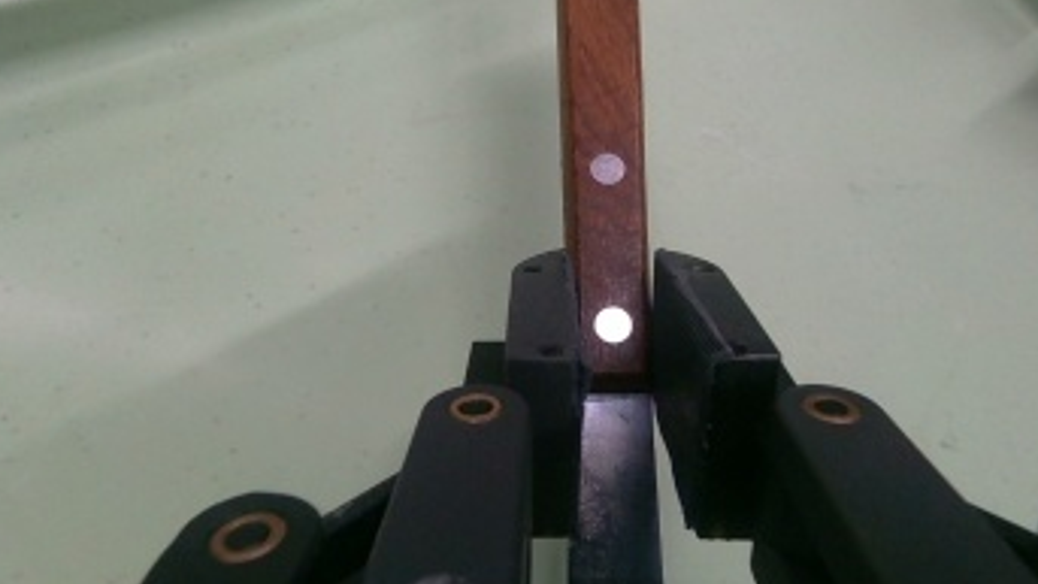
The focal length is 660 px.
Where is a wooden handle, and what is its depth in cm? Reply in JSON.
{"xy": [600, 65], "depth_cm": 10.2}
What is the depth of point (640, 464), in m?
0.091
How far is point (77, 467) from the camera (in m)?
0.095
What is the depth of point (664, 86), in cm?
17.3
